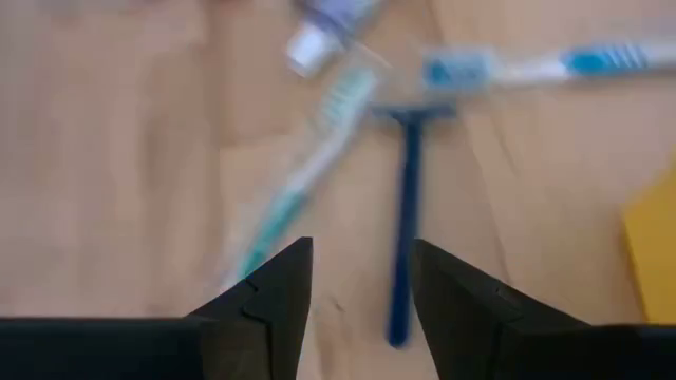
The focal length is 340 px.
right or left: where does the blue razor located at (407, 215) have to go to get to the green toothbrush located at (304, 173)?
Left
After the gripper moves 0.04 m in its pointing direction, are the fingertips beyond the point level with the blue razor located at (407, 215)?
No
